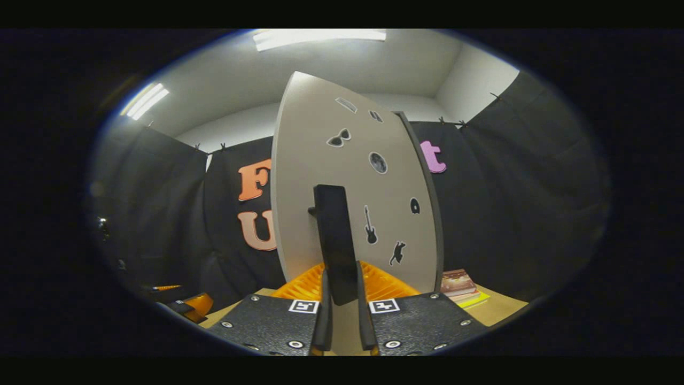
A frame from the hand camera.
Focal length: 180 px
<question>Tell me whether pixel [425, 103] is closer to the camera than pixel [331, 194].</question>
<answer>No.</answer>
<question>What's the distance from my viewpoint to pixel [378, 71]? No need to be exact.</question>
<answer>Roughly 1.5 m.</answer>
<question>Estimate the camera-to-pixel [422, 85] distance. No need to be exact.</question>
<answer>Roughly 1.7 m.</answer>
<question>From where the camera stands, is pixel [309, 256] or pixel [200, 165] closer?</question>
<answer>Pixel [309, 256].</answer>
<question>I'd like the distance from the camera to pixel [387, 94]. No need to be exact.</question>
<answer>Roughly 1.9 m.</answer>
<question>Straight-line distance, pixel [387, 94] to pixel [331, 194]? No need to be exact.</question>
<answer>Roughly 2.4 m.</answer>
